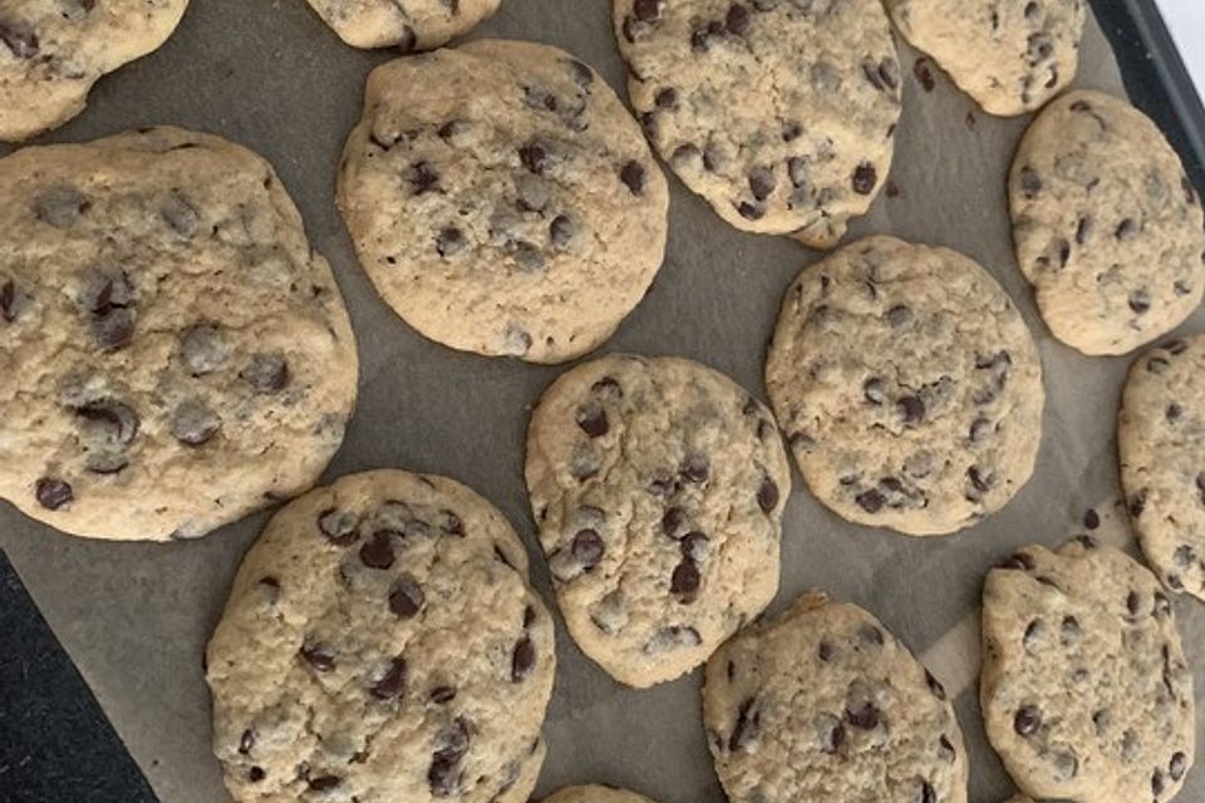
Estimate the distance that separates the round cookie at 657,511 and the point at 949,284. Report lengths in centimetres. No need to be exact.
about 11 centimetres
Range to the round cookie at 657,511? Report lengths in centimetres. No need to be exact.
about 47 centimetres
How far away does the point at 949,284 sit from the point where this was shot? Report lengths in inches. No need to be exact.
about 20 inches
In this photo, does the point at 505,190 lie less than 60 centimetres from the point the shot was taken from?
yes
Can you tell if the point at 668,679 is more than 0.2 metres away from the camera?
yes
